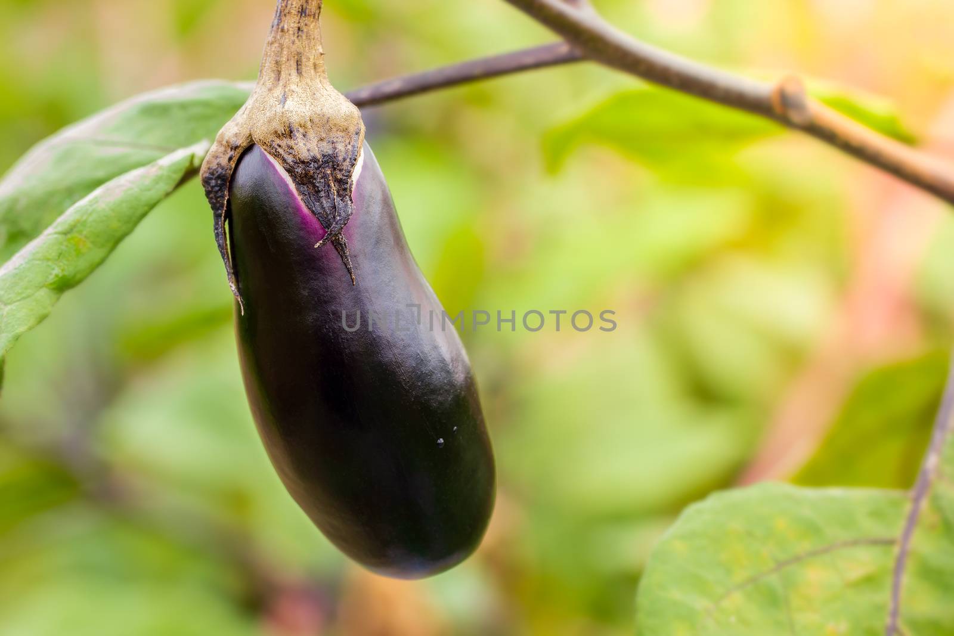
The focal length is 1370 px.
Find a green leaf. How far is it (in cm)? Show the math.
Position in the image: (696, 130)
Opposite edges: (544, 142), (899, 116)
Apparent size = √((899 − 544)² + (142 − 116)²) = 356 px
Physical size ≈ 12.5 cm
Depth = focal length × physical size / apparent size = 1370 × 12.5 / 356 = 48.1 cm
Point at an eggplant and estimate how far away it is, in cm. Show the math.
Position in the image: (359, 381)
Opposite edges: (260, 148), (435, 571)
Apparent size = √((435 − 260)² + (571 − 148)²) = 458 px
Physical size ≈ 11.1 cm
Depth = focal length × physical size / apparent size = 1370 × 11.1 / 458 = 33.2 cm
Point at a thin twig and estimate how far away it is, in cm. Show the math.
Position in the image: (464, 73)
Opposite edges: (347, 97), (575, 49)
Apparent size = √((575 − 347)² + (97 − 49)²) = 233 px
Physical size ≈ 6.5 cm
Depth = focal length × physical size / apparent size = 1370 × 6.5 / 233 = 38.2 cm
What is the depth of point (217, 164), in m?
0.332
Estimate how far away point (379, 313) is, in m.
0.328
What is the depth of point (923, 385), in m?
0.489
